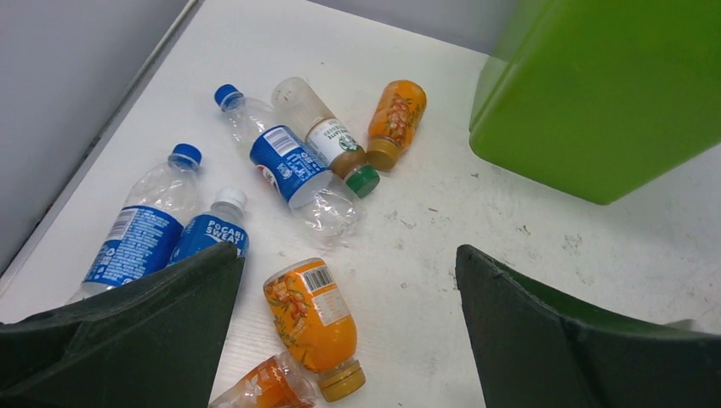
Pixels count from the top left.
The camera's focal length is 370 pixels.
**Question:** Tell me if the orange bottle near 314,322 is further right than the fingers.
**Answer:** no

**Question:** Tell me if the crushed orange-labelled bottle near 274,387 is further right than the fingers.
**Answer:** no

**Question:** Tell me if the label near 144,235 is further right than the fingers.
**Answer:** no

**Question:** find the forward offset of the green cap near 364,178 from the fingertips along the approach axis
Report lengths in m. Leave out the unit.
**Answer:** 0.207

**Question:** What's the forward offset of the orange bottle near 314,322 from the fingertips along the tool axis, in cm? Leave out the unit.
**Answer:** 3.9

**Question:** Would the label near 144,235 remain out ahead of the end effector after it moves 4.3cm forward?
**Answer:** yes

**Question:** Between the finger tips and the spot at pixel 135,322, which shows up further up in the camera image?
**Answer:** the finger tips

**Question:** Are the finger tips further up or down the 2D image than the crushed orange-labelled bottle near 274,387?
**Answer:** up

